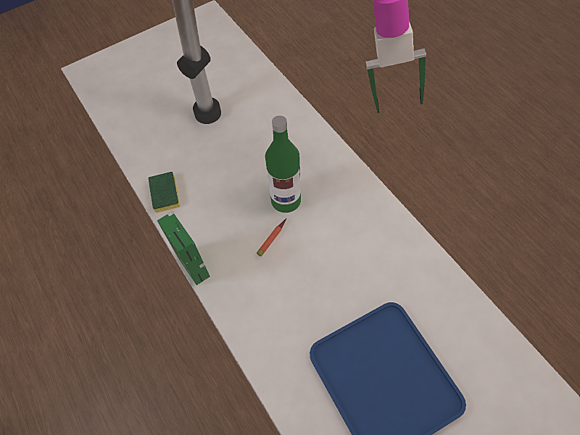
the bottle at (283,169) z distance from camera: 105.7 cm
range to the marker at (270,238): 117.0 cm
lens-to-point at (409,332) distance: 106.0 cm
